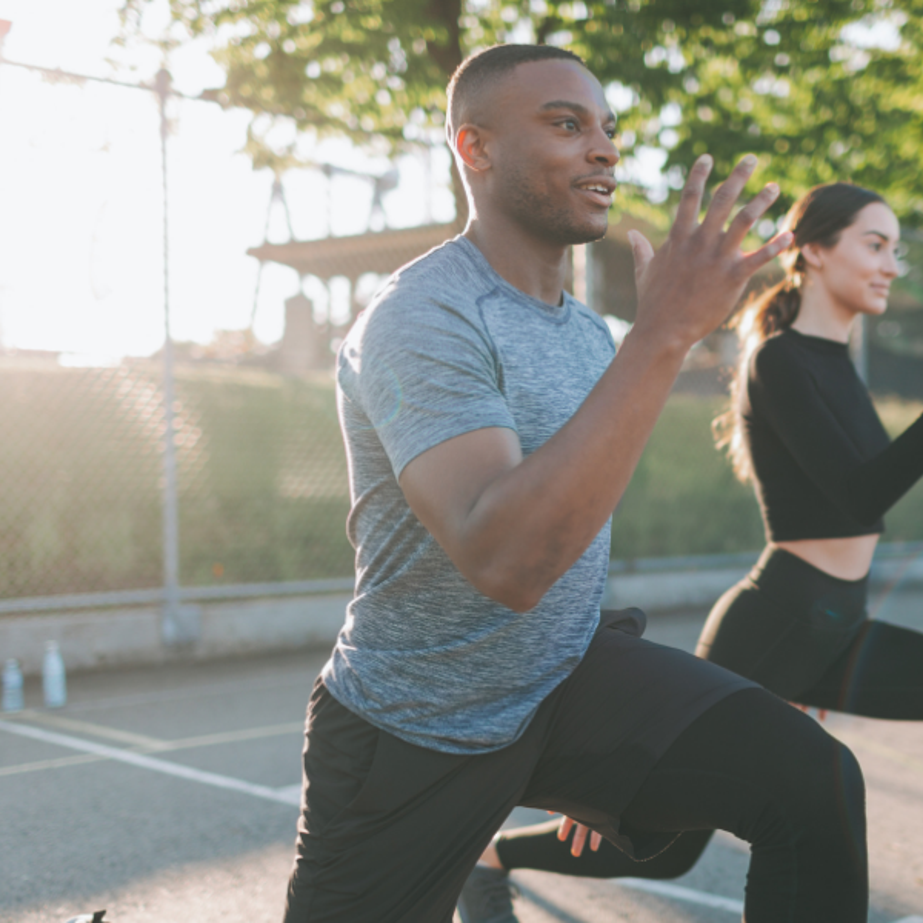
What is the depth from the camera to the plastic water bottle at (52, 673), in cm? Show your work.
Edge pixels: (52, 640), (55, 707)
Physical size across the view ≈ 38.5 cm
Size in the image = √((55 - 52)² + (707 - 640)²) = 67 px
Focal length ≈ 1150 px
Depth = focal length · physical size / size in the image = 1150 · 38.5 / 67 = 660.8 cm
